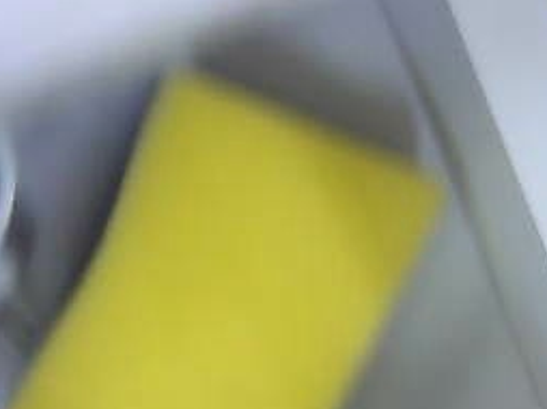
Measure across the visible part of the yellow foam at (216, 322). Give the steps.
Actual size ≈ 6.3 cm
Edge pixels: (92, 264), (350, 385)
Size in the image = √((350 - 92)² + (385 - 264)²) = 285 px
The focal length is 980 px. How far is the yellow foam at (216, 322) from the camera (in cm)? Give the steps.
Distance = focal length · actual size / size in the image = 980 · 6.3 / 285 = 21.7 cm
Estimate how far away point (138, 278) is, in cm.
21.2
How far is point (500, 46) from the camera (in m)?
0.178
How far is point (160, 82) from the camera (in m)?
0.232
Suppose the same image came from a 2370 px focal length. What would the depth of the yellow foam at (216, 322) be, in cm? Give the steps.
Distance = focal length · actual size / size in the image = 2370 · 6.3 / 285 = 52.4 cm
